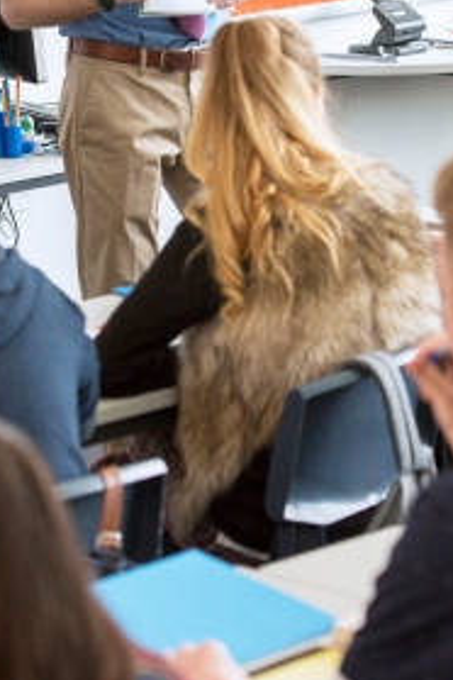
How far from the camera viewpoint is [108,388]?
290cm

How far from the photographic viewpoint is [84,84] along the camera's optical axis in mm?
4365

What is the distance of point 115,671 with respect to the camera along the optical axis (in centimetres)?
121

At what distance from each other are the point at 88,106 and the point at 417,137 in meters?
2.27

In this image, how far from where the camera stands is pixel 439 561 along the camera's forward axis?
1.50 m

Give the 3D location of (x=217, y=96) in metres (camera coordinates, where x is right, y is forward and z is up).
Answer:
(-0.01, 2.82, 0.35)

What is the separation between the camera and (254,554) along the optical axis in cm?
284

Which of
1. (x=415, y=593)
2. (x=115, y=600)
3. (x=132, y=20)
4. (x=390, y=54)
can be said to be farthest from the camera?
(x=390, y=54)

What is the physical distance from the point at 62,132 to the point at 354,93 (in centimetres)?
191

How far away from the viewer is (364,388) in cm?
269

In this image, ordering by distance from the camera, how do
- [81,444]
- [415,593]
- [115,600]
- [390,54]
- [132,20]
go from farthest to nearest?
[390,54] → [132,20] → [81,444] → [115,600] → [415,593]

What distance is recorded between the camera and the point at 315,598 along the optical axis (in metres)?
2.08

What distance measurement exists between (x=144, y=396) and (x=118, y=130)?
5.02 feet

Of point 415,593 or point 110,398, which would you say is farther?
point 110,398

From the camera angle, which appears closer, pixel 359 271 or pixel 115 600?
pixel 115 600

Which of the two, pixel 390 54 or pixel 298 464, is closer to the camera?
pixel 298 464

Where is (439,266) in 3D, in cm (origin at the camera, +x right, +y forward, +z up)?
(19, 170, 6)

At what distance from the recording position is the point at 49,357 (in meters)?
2.36

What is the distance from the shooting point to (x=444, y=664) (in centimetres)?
150

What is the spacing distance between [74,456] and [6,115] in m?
2.46

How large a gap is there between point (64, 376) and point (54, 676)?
1227mm

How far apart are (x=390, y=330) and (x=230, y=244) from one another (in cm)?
25

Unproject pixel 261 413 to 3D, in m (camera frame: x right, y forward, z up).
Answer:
(0.05, 2.74, -0.10)
